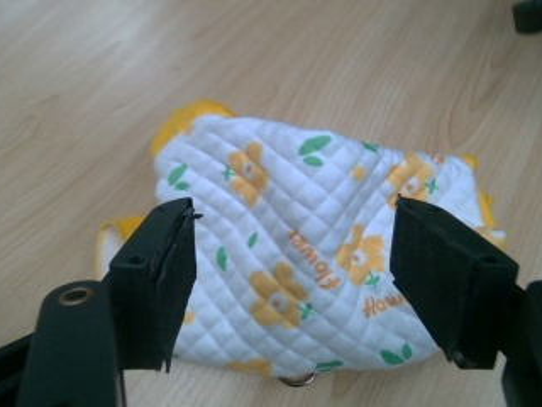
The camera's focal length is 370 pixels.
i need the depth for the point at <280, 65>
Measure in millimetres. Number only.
294
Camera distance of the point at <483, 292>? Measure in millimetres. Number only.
71
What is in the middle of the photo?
A quilted, flower-print fabric item
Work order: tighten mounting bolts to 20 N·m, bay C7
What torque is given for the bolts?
The bolts are to be tightened to 20 N·m.
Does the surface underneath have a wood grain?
Yes, the surface has a light wood grain.
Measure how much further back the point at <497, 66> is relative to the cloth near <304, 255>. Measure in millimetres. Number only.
134
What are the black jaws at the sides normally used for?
They are normally used for gripping and picking things up.
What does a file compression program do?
Makes files take less space
